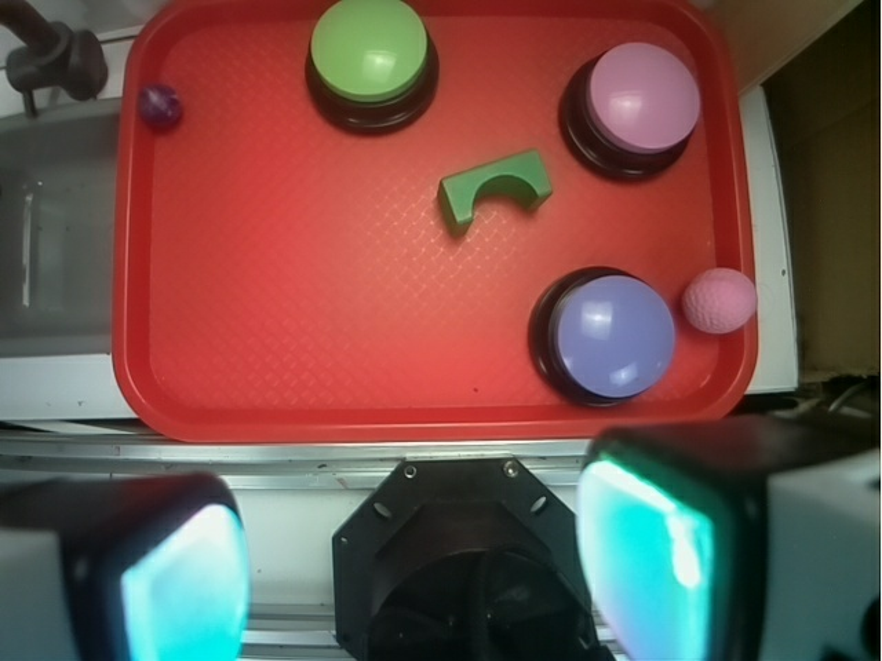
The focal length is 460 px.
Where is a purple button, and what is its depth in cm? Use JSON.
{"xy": [609, 333], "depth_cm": 25.0}
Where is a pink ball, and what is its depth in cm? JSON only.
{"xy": [720, 299], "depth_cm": 26.2}
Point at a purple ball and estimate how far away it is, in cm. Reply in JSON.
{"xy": [161, 106], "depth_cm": 27.6}
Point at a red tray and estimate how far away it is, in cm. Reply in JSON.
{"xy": [274, 344], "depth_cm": 28.7}
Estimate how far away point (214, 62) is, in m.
0.30
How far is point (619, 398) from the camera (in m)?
0.26
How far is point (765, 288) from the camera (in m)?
0.29
